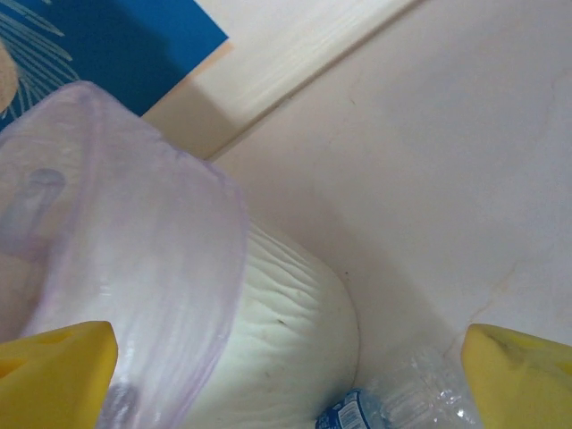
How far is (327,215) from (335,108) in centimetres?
16.9

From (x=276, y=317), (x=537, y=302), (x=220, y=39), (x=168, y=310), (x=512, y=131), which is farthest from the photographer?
(x=220, y=39)

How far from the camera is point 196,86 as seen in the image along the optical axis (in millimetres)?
554

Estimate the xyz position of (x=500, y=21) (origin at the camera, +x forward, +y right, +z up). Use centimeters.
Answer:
(40.5, 25.2, 22.5)

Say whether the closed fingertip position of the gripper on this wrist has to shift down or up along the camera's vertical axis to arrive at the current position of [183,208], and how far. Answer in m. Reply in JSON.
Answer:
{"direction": "up", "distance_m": 0.037}

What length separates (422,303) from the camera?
33.4cm

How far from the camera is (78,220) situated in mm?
132

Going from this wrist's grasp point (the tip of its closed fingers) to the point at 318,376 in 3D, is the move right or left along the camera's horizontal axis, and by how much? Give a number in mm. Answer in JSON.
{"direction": "right", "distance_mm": 26}

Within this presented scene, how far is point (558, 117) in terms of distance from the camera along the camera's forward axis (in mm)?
327

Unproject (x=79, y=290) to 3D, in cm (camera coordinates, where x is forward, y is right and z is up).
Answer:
(12.5, -7.4, -2.7)

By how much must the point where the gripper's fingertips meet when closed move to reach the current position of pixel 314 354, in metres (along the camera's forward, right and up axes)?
(0.181, 0.022, -0.076)

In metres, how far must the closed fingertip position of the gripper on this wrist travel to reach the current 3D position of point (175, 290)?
0.080

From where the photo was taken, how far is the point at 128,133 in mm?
171

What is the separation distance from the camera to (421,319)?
1.079 ft

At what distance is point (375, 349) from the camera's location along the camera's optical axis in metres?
0.342

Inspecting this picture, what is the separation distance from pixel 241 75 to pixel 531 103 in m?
0.392

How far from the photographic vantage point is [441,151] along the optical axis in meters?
0.384

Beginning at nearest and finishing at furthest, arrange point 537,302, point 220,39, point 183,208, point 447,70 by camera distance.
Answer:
point 183,208 → point 537,302 → point 447,70 → point 220,39

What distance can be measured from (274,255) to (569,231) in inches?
9.66

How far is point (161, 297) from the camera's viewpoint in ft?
0.493

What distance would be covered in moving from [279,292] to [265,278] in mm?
18

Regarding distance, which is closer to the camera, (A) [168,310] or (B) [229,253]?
(A) [168,310]

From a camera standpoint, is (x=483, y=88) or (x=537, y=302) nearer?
(x=537, y=302)

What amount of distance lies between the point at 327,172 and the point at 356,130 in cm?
6.8

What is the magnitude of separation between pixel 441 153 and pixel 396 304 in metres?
0.171

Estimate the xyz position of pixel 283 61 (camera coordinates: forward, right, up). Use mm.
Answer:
(549, -1, 240)

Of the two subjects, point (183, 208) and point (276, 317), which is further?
point (276, 317)
